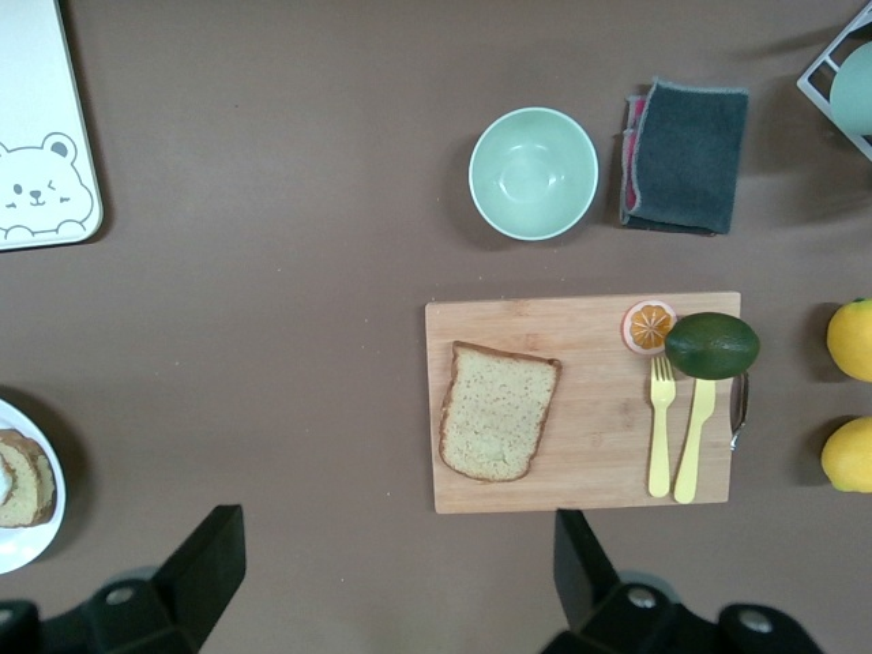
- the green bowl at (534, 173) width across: 0.120 m.
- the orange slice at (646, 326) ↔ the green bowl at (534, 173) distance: 0.196 m.
